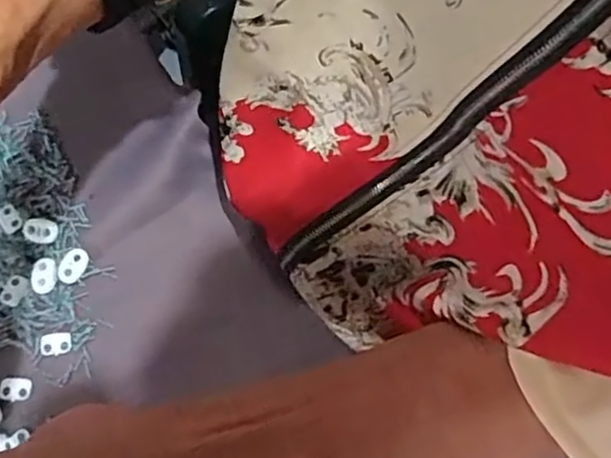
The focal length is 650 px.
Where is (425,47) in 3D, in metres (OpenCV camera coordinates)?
(0.055, -0.084, 0.296)

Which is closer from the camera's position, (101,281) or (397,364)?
(397,364)

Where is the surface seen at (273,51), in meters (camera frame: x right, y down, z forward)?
(-0.017, -0.096, 0.341)

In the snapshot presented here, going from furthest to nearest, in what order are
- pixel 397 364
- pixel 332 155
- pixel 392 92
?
pixel 332 155 → pixel 392 92 → pixel 397 364

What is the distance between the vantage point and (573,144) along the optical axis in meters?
0.243

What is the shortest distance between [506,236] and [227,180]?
0.170 meters

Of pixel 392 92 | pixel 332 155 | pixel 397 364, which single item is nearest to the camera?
pixel 397 364

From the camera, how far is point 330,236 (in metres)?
0.361

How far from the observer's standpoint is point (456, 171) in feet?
1.052

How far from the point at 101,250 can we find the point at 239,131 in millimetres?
121

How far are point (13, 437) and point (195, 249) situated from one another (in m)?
0.153

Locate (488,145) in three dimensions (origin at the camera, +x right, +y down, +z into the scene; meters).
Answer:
(0.079, -0.037, 0.286)

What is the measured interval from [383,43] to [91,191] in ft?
0.713

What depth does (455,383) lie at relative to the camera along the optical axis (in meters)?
0.284

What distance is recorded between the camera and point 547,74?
24.2 cm

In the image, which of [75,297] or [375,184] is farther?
[75,297]

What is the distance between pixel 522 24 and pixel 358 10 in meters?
0.091

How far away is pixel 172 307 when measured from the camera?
41.4 centimetres

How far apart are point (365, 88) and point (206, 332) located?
18.5 centimetres

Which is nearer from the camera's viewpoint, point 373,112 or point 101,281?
point 373,112

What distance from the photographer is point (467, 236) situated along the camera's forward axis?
0.328 m

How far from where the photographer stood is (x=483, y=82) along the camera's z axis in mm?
270

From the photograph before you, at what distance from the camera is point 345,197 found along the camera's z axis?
1.179 feet
